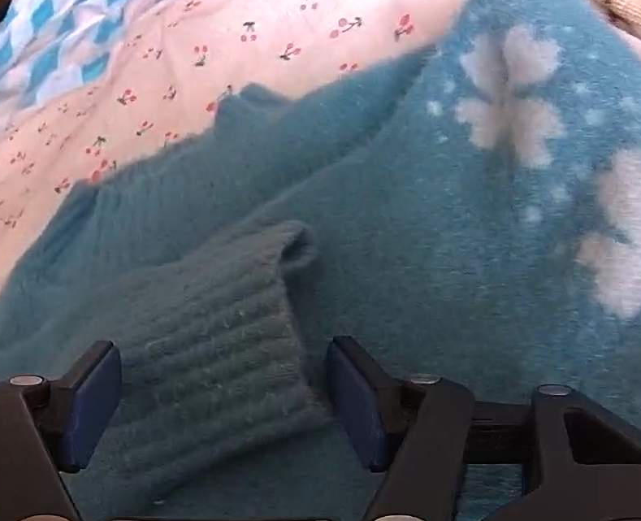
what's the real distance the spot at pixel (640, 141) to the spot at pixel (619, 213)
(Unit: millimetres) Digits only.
18

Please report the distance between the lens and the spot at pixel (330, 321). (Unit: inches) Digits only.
7

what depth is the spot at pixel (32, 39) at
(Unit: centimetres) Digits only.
81

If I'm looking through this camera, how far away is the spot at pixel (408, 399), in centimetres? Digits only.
10

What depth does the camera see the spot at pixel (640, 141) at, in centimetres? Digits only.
13

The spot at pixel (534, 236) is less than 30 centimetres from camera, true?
Yes.

